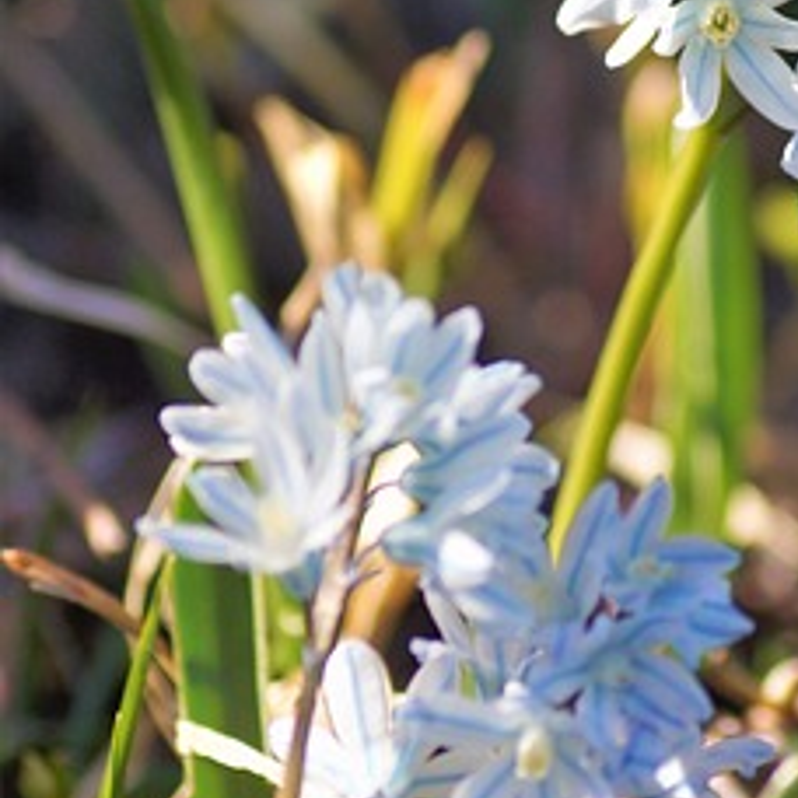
From this vantage point, how far off is the green stem seen at 176,106?
a) 67.3 inches
b) 16.1 inches
c) 32.9 inches
b
